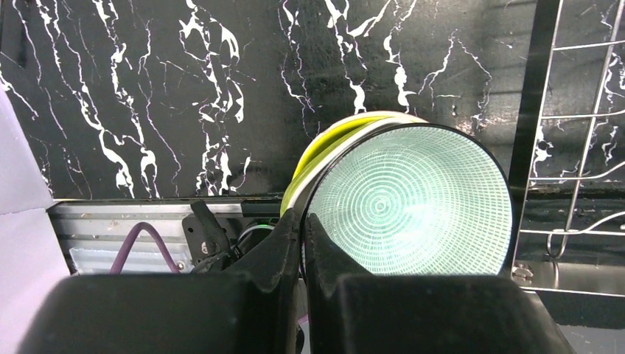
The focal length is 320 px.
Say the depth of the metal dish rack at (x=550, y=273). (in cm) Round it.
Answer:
26
